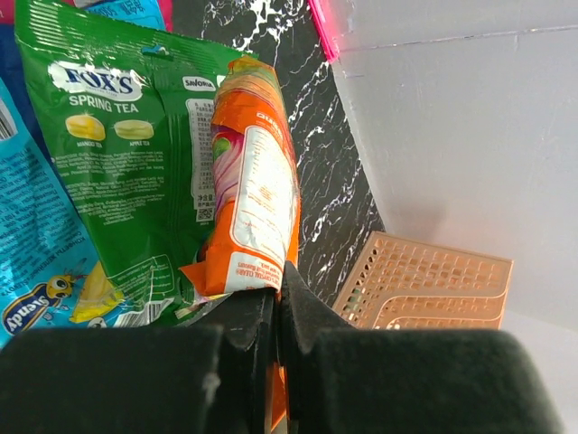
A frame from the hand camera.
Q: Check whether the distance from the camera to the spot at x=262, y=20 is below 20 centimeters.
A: no
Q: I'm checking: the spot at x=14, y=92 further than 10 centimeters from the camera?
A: yes
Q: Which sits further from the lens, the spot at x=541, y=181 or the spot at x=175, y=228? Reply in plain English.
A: It's the spot at x=541, y=181.
